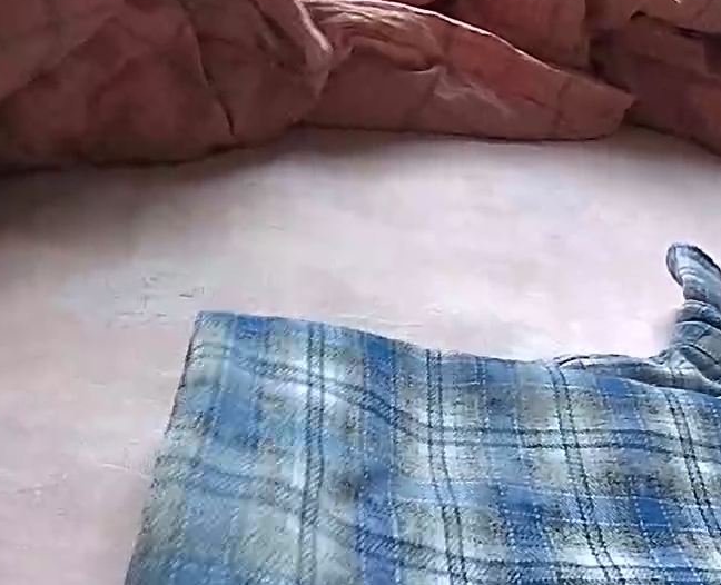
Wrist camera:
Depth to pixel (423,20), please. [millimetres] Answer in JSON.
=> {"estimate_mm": 514}
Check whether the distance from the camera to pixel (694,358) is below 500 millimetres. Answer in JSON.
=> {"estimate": true}
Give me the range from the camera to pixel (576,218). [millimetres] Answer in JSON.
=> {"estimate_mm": 429}
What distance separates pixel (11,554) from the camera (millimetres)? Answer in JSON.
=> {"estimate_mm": 165}
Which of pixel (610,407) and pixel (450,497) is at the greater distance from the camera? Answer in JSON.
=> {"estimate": "pixel (610,407)"}
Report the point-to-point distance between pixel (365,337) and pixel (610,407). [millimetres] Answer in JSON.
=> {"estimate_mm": 85}
